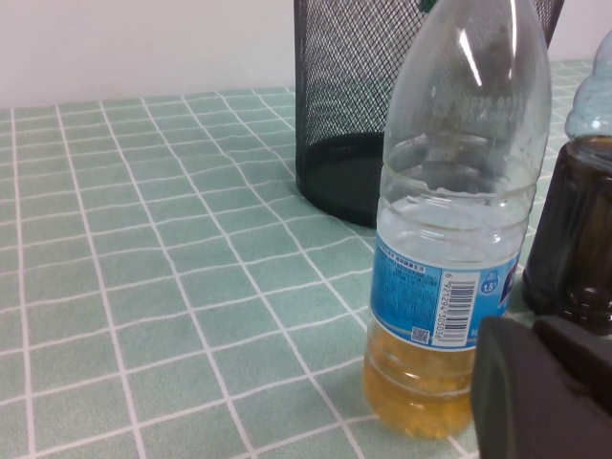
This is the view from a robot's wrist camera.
Looking from the camera, how much further away is the spot at pixel (190, 150) than the spot at pixel (450, 268)? That's about 34.4 cm.
What's farther from the viewpoint: the spot at pixel (581, 426) or the spot at pixel (581, 86)? The spot at pixel (581, 86), I'd say.
Say whether the spot at pixel (172, 382) sits closer to the lens than the spot at pixel (429, 354) does. No.
What's the range from the camera to the spot at pixel (272, 98)? Looks like 71.8 cm.
Tell me the distance between the spot at pixel (172, 382) and the spot at pixel (190, 150). That's roughly 31.0 cm.
dist the spot at pixel (450, 268) to the spot at pixel (272, 98)? Just about 52.9 cm.
What's the straight distance from the spot at pixel (429, 354) over to the spot at pixel (581, 86)? Looks like 18.0 cm.
